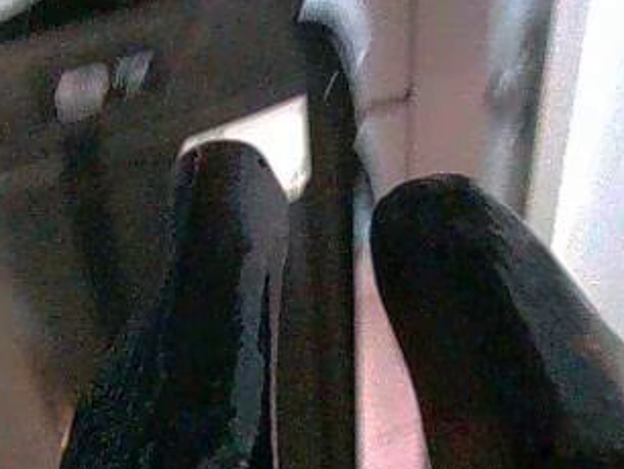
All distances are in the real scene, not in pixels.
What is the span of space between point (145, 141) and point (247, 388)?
282mm

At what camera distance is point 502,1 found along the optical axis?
1.114 feet

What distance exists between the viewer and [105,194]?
1.120 feet

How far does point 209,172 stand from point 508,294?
0.041m

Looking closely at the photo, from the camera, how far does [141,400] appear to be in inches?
2.54

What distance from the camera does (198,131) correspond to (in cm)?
34.3

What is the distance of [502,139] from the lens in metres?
0.371

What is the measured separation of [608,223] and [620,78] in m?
0.060

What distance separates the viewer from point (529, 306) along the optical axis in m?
0.074

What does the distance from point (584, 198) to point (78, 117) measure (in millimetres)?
206

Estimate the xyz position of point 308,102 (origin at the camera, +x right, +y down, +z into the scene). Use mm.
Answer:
(-2, -59, 367)

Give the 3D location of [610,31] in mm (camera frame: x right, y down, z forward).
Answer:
(109, -74, 300)

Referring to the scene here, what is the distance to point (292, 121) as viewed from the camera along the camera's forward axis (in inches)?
14.44

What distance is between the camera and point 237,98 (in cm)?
34.4

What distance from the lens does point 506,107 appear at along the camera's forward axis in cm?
36.0

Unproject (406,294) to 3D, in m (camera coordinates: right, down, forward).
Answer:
(0.010, 0.006, 0.088)

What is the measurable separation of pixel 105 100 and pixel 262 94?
6.8 cm

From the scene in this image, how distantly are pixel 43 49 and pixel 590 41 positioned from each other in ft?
0.670
